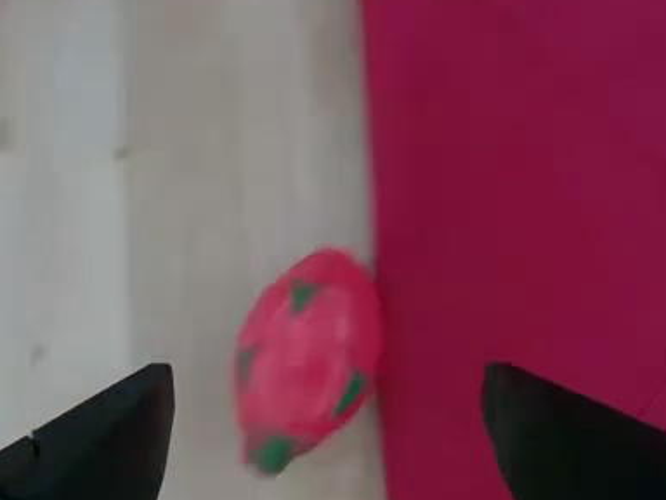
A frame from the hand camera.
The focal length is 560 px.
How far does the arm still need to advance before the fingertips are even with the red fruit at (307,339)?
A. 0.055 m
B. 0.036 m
A. 0.055 m

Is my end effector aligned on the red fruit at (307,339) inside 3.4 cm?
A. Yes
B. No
A. Yes

